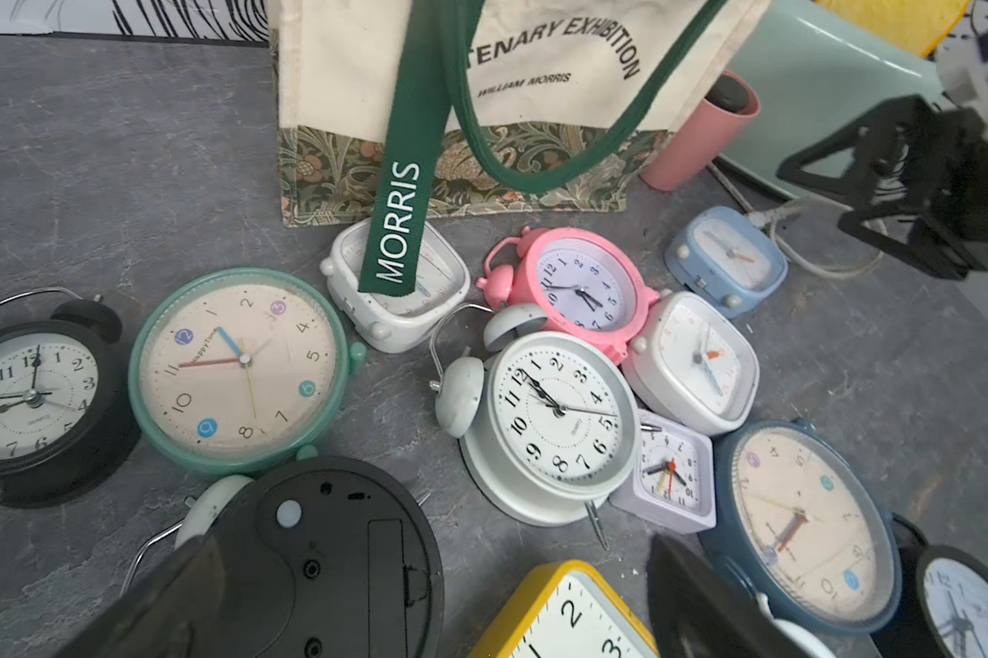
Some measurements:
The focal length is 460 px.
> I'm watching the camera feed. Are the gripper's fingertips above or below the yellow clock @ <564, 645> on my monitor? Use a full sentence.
In the image, the gripper's fingertips are above the yellow clock @ <564, 645>.
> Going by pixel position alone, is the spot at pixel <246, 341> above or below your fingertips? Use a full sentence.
In the image, the spot at pixel <246, 341> is above the fingertips.
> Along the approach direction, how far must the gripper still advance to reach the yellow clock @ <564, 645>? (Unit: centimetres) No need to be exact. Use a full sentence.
The forward offset of the yellow clock @ <564, 645> from the gripper's fingertips along the gripper's axis is 8 cm.
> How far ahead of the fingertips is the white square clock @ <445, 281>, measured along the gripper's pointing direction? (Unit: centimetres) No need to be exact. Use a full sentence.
The axial distance from the jaws to the white square clock @ <445, 281> is 25 cm.
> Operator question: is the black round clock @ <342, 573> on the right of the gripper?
no
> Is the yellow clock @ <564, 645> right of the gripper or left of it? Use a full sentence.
In this image, the yellow clock @ <564, 645> sits on the gripper's right.
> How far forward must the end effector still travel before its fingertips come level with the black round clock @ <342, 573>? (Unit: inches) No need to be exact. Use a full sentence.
Looking down the gripper's axis, the fingertips are behind the black round clock @ <342, 573> by 3 in.
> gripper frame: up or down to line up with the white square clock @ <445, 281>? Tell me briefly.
You'd move down.
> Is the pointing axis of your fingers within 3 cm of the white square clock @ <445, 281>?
no
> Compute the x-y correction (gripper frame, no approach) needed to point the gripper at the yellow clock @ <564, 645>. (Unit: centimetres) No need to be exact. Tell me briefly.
Go 7 cm right and 18 cm down.
